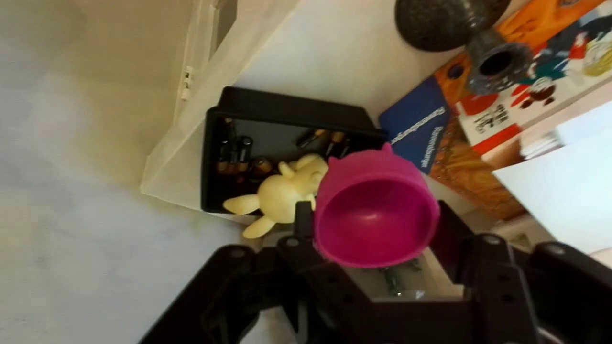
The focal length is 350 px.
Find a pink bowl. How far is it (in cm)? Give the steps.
Position in the image: (375, 224)
Edge pixels: (356, 152), (388, 266)
Apparent size = √((388 - 356)² + (266 - 152)²) = 118 px
Actual size ≈ 5.7 cm
Distance from the camera = focal length · actual size / apparent size = 350 · 5.7 / 118 = 16.9 cm
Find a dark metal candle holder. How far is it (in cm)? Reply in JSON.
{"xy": [494, 62], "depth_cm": 23.8}
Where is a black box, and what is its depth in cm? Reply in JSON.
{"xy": [296, 110], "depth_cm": 31.7}
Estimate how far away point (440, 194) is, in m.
0.545
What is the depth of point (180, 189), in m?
0.453
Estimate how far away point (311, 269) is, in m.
0.101
